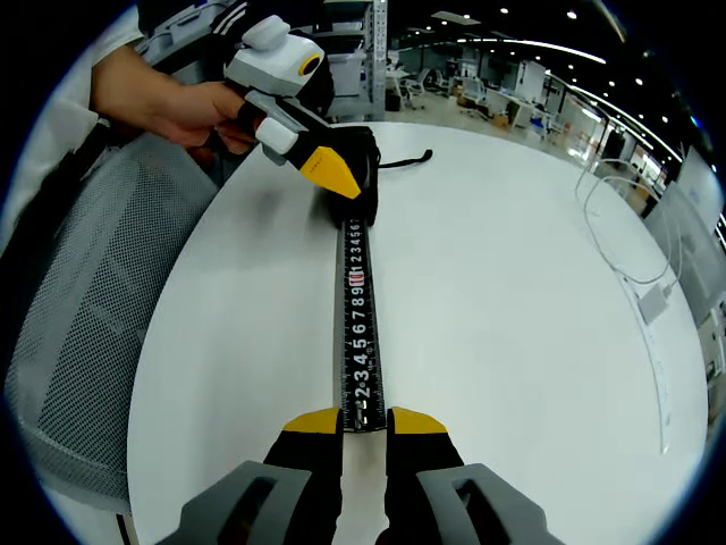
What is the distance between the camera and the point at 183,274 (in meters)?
0.200

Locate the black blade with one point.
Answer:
(360, 329)

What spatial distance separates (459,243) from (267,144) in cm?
19.7

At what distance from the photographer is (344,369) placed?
5.03 inches

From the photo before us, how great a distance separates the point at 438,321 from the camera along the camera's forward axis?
171 mm

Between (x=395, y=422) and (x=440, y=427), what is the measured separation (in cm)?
1.9

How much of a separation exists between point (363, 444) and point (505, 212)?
11.38 inches

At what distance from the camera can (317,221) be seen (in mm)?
239

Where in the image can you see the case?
[354,170]

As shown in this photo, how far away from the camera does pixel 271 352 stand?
0.156 metres

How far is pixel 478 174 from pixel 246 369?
0.382 metres

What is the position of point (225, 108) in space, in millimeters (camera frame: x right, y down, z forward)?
(-130, -166, 146)

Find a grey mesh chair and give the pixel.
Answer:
(92, 329)

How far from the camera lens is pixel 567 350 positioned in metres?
0.151

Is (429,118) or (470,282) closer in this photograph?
(470,282)

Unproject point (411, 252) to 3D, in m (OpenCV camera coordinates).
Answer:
(0.040, -0.032, 0.211)

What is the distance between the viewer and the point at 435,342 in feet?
0.530

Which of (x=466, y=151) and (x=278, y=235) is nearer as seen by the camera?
(x=278, y=235)

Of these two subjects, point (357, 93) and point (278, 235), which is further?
point (357, 93)

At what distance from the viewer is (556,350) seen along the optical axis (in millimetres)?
152
